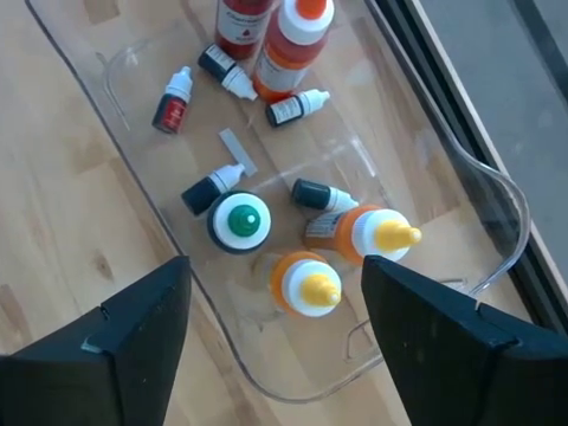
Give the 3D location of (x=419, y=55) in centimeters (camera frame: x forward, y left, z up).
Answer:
(31.0, -10.5, 12.4)

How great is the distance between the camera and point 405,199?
31.3 cm

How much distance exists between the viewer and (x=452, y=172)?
0.323 metres

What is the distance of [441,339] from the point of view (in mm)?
74

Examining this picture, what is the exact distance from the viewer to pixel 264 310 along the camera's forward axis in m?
0.282

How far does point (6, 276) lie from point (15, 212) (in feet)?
0.144

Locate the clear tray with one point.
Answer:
(168, 225)

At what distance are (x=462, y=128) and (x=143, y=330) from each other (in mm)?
310

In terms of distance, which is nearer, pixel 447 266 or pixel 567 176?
pixel 447 266

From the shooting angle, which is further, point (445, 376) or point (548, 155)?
point (548, 155)

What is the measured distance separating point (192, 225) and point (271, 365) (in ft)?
0.385

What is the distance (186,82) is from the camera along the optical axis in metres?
0.266

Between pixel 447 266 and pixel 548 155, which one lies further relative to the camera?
pixel 548 155

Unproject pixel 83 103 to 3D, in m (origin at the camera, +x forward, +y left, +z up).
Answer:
(0.263, 0.144, 0.079)

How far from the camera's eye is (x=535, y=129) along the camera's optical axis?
1.391 metres

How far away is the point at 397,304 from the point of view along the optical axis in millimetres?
90

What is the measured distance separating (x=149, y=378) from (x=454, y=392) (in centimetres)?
5.6

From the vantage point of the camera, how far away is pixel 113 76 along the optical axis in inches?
10.59
